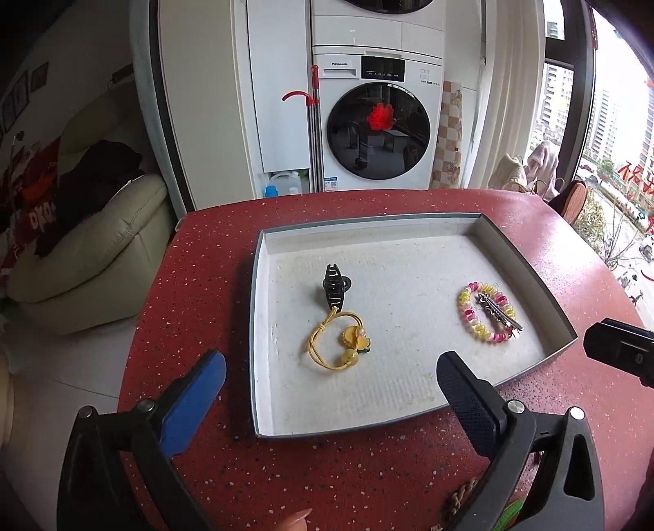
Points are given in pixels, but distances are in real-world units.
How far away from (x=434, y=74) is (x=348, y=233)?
3.659 ft

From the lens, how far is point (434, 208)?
0.369 metres

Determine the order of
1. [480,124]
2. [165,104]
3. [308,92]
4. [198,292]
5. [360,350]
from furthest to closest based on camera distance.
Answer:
[480,124]
[308,92]
[165,104]
[198,292]
[360,350]

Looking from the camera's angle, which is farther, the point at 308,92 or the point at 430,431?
the point at 308,92

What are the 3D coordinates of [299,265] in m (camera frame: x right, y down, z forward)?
(-0.033, -0.015, 0.277)

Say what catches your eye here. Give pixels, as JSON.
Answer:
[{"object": "yellow hair tie", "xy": [339, 341]}]

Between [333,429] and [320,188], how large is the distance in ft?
3.625

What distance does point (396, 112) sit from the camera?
0.942m

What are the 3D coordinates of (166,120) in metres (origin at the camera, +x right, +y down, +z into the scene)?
(-0.571, -0.556, 0.613)

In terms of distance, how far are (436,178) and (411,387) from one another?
1.377m

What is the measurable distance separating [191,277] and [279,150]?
3.285ft

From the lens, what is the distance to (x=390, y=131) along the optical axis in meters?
1.010

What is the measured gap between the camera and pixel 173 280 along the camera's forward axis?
27.4cm

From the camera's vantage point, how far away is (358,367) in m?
0.192

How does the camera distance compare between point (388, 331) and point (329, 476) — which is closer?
point (329, 476)

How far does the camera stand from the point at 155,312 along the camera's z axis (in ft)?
0.781

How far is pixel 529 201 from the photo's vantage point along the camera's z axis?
0.408m

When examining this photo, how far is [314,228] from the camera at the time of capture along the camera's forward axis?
27.8 cm
